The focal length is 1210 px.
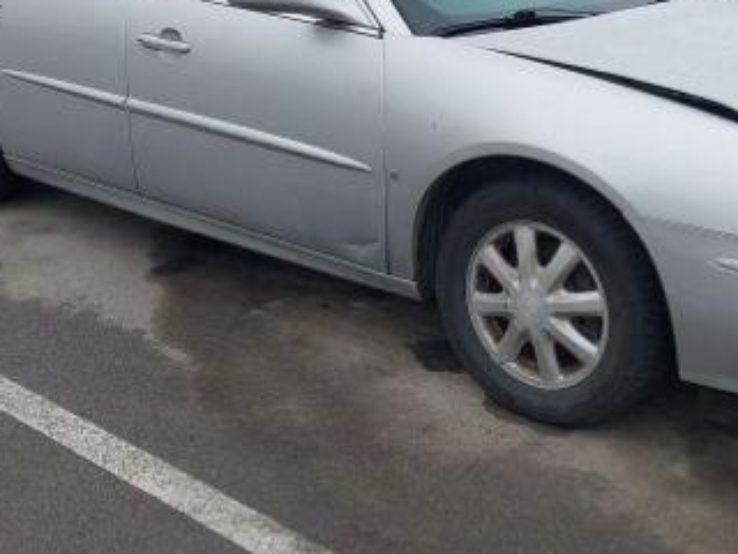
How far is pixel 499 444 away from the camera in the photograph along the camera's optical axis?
3.32 meters

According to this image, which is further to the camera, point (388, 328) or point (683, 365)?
point (388, 328)

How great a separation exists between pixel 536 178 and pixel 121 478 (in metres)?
1.33

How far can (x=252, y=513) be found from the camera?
302 cm

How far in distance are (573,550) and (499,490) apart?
31 centimetres

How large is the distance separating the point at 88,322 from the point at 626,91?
2.06 meters

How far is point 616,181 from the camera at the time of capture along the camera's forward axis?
117 inches

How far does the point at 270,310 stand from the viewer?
4.24 m

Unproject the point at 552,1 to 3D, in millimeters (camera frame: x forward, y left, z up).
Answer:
(3753, -581, 874)

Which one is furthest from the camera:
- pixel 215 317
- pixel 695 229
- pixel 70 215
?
pixel 70 215

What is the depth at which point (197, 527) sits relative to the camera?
2.97 metres

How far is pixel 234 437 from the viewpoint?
3398 mm

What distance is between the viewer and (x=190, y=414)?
353 centimetres

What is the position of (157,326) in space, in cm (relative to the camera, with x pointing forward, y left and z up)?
(414, 70, -16)

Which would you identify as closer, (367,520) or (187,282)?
(367,520)

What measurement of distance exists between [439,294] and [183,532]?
1020mm

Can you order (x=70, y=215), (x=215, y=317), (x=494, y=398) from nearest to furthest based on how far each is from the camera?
1. (x=494, y=398)
2. (x=215, y=317)
3. (x=70, y=215)

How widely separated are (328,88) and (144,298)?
4.02ft

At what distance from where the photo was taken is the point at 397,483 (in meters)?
3.15

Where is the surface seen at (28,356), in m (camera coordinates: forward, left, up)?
(3.93, 1.07, -0.25)

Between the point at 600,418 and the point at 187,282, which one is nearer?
the point at 600,418

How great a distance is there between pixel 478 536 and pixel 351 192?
1.16 metres

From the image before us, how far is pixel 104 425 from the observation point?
348cm
